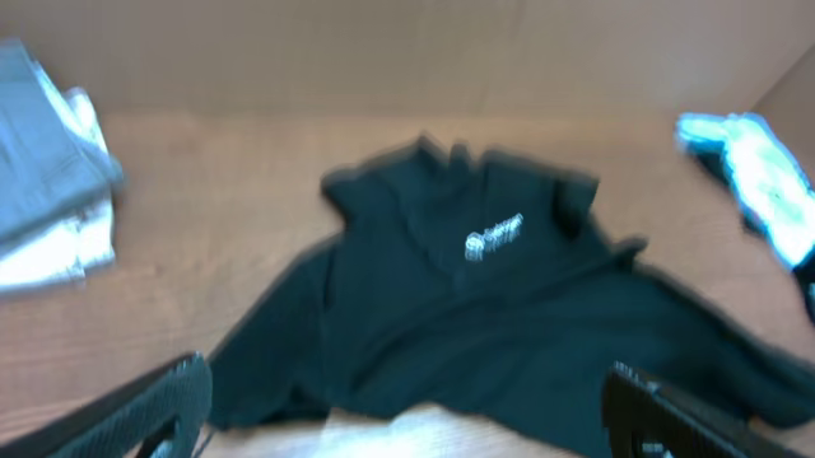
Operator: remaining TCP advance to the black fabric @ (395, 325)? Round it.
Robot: 0.26 m.
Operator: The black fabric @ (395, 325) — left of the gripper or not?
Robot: Yep.
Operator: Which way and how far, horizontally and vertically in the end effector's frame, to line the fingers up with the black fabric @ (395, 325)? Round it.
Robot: Left: 0.01 m, down: 0.19 m.
